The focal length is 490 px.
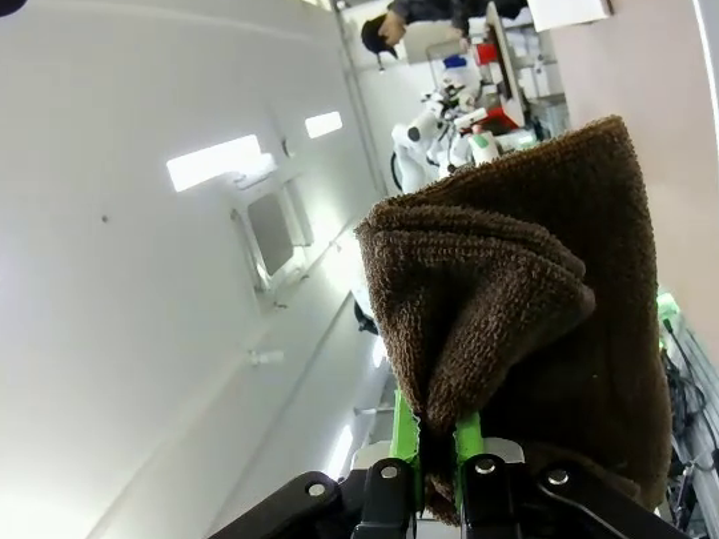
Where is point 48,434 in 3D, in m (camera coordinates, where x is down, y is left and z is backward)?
(0.598, 1.117, -1.434)

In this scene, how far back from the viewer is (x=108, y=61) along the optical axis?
77.14 inches

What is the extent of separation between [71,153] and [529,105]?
2.167 meters

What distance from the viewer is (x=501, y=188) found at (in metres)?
0.117

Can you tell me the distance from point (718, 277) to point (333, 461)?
139.40 inches

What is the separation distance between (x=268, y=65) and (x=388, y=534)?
3949 millimetres

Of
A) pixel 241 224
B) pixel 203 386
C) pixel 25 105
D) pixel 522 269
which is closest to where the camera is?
pixel 522 269

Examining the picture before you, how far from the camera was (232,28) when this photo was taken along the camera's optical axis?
10.242 ft

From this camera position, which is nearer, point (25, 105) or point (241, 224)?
point (25, 105)

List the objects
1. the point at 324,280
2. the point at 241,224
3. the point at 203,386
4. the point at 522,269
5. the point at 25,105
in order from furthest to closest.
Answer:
the point at 324,280
the point at 241,224
the point at 203,386
the point at 25,105
the point at 522,269

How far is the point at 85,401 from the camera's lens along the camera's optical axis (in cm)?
163.1

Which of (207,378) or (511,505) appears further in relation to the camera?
(207,378)

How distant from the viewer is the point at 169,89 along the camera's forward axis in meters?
2.398

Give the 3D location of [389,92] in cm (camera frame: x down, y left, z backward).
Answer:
(-219.1, -38.2, -574.9)

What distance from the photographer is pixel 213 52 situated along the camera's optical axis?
2860 mm

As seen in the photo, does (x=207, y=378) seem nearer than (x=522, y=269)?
No

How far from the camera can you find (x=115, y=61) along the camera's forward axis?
6.561 ft

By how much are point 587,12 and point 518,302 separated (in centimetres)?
56.0

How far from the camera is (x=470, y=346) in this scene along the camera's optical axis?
113 millimetres

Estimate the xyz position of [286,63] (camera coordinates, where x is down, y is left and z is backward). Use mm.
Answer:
(-1800, 621, -3946)

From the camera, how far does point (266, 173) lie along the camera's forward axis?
3.306 m

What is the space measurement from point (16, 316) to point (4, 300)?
2.89 inches

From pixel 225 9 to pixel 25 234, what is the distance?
2386mm
